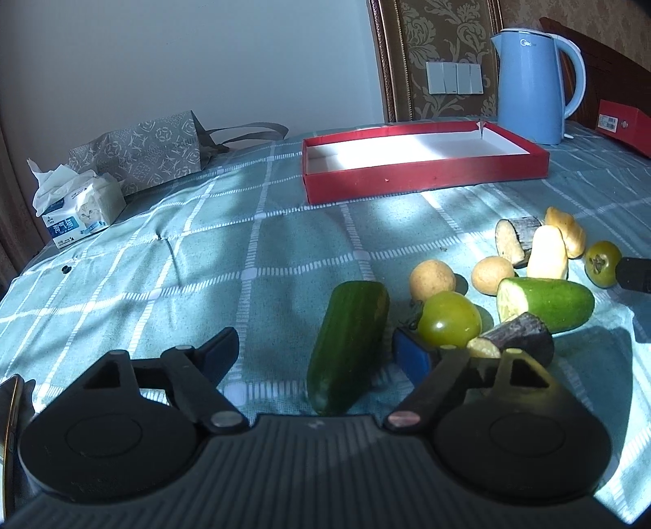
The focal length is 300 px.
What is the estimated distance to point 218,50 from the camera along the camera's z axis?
60.6cm

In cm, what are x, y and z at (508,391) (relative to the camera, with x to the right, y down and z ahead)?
(5.0, 3.5, 6.2)

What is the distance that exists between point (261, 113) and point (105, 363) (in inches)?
29.62

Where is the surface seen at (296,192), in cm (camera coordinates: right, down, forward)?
(-2.4, -7.9, 35.6)

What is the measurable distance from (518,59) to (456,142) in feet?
0.801

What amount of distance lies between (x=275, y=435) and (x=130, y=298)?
238 millimetres

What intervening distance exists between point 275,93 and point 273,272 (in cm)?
62.2

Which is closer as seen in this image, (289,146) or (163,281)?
(163,281)

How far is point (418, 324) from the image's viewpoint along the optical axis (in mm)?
145

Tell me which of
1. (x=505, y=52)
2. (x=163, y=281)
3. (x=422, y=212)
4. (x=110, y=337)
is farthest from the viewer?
(x=505, y=52)

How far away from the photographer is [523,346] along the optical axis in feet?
0.351

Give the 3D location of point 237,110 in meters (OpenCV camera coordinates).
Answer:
(-0.201, -0.378, 0.697)

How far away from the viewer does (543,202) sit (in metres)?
0.259

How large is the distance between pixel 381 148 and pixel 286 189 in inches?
6.78

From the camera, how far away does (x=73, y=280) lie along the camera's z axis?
282mm

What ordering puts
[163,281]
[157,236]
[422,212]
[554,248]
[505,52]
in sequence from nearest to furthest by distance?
1. [554,248]
2. [163,281]
3. [422,212]
4. [157,236]
5. [505,52]

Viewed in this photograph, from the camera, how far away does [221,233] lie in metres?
0.300

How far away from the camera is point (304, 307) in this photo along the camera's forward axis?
0.648 ft

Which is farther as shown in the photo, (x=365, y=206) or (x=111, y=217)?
(x=111, y=217)

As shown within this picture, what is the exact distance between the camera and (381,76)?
24.67 inches

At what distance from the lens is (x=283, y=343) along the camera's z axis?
0.568 feet

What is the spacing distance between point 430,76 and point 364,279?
688 millimetres

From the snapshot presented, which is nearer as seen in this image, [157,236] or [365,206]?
[365,206]
